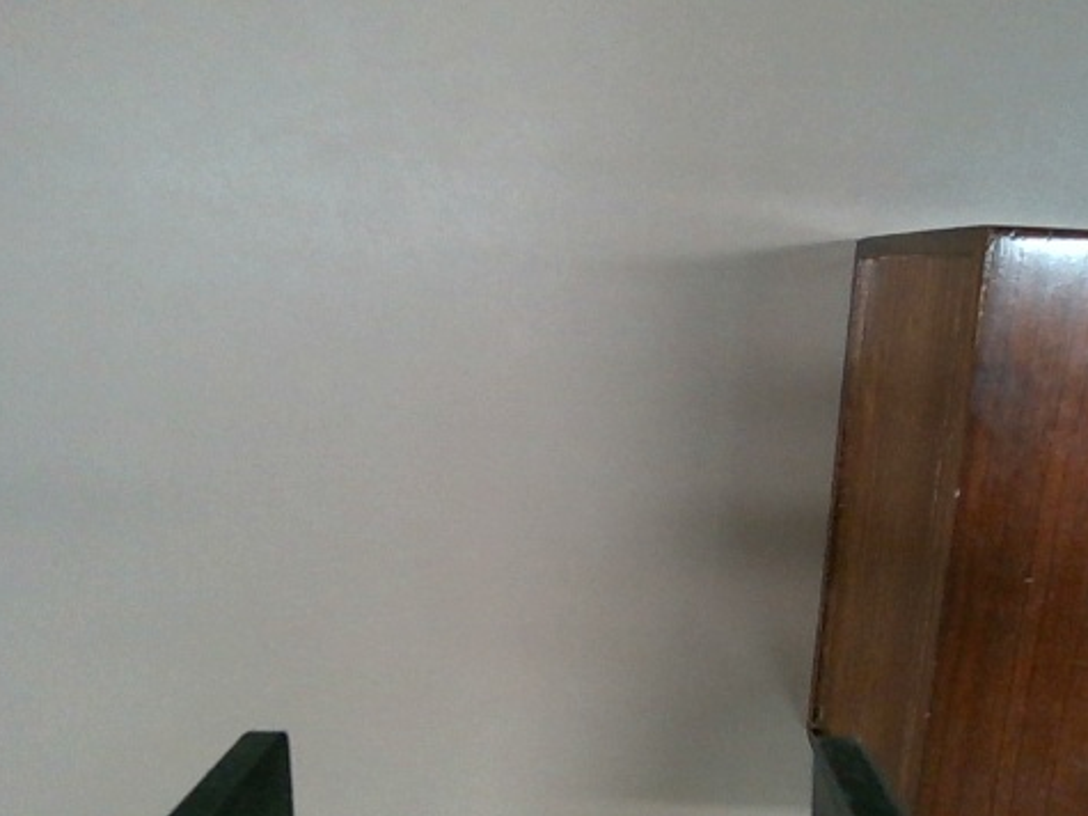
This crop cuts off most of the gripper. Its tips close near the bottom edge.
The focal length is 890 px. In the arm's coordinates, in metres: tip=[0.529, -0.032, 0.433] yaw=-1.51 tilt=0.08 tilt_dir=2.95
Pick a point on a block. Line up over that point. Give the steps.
Block: at (1075, 631)
Where the gripper would land: (604, 434)
Gap right in the image ≈ 0.215 m
Gap up in the image ≈ -0.062 m
Image right, in the arm's axes = (cos(yaw), sin(yaw)) = (cos(-1.51), sin(-1.51)) = (0.061, -0.998)
Image up, in the arm's axes = (-sin(yaw), cos(yaw)) = (0.998, 0.061)
Move = gap right × image right + gap up × image up = 0.215 × (0.061, -0.998) + (-0.062) × (0.998, 0.061) = (-0.049, -0.218) m
Goal = tip + move = (0.529, -0.032) + (-0.049, -0.218) = (0.480, -0.250) m
Length of the move = √((-0.049)² + (-0.218)²) = 0.223 m
Already lined up (within 0.02 m)? 0.223 ≥ 0.02, so no
